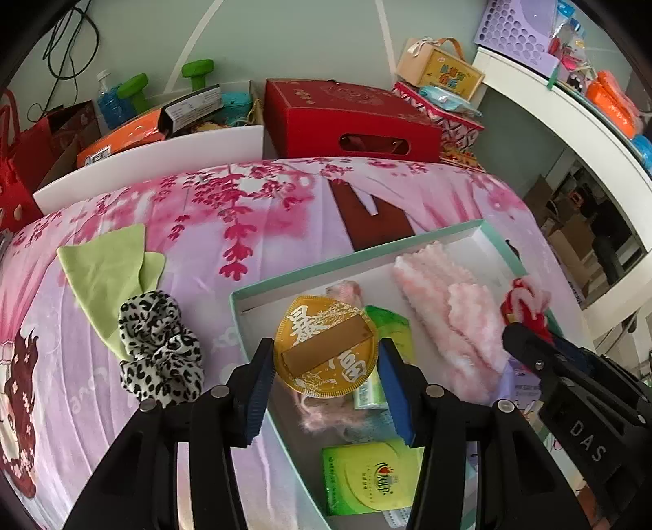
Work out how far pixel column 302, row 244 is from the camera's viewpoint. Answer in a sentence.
Along the camera's viewing axis, pixel column 302, row 244 is 9.0 inches out.
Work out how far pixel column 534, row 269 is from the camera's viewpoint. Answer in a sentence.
Along the camera's viewing axis, pixel column 534, row 269 is 10.7 inches out.
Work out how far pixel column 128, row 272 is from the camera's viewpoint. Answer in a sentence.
Along the camera's viewing axis, pixel column 128, row 272 is 7.0 inches out.
